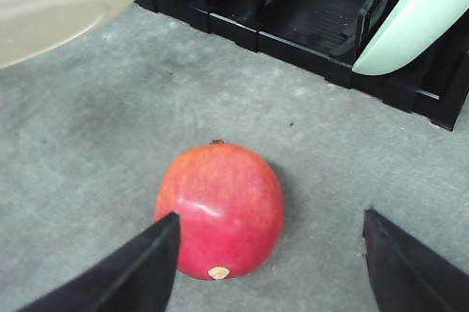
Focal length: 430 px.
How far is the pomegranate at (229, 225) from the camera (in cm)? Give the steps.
True size ~ 7.9 cm
Edges: (191, 148), (251, 270)
Size in the image = sqrt((251 - 191)**2 + (270 - 148)**2) = 136 px
Depth = focal length * true size / size in the image = 430 * 7.9 / 136 = 25.0 cm
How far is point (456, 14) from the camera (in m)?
0.226
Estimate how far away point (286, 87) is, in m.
0.363
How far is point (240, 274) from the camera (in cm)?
24.9
